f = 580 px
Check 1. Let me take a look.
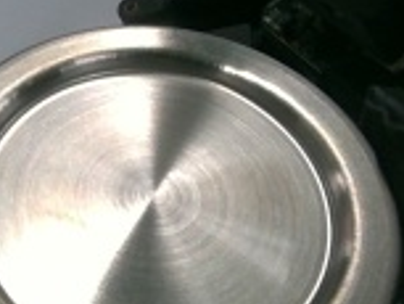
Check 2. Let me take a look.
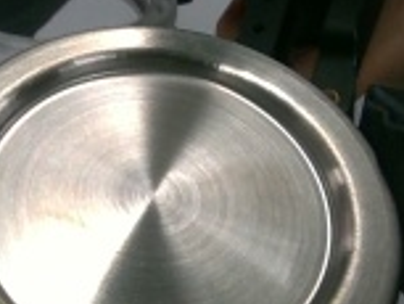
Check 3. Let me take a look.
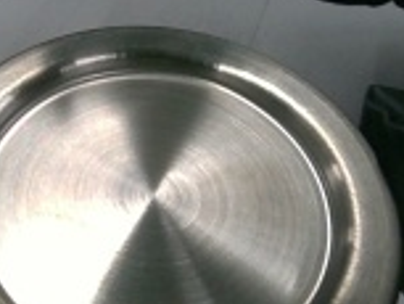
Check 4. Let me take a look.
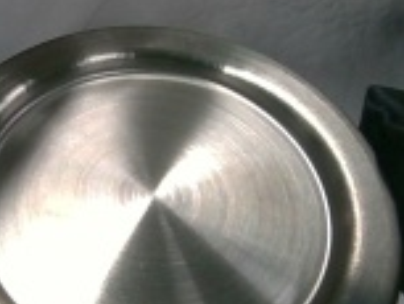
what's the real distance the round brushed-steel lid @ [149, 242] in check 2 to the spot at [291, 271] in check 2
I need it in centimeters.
2.0 cm

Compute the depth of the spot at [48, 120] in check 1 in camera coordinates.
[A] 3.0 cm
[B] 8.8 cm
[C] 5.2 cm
B

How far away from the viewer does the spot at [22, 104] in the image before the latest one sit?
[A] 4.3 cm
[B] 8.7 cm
B

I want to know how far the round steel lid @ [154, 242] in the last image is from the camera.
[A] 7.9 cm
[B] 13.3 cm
A

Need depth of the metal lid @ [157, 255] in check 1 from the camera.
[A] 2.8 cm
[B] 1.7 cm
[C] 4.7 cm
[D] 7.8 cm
D

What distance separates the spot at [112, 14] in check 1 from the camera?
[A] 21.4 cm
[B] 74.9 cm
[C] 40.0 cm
C

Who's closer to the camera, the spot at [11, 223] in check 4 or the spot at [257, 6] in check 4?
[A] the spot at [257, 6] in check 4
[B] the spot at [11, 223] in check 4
B

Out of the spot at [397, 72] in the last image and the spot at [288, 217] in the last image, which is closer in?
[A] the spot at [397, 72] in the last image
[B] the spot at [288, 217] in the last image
B

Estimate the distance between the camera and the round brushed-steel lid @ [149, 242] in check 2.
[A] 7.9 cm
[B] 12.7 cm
A

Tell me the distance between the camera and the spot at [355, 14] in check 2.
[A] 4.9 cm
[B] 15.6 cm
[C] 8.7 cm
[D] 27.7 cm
B

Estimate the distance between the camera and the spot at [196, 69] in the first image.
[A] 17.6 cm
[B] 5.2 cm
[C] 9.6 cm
C

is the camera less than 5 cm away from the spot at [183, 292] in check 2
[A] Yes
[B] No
B

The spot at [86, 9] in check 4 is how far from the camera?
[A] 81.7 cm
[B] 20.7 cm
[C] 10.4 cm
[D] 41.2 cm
B

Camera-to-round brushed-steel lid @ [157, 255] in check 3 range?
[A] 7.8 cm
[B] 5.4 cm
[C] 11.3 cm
A

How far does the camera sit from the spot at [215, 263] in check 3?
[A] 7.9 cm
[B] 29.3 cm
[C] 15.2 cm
A

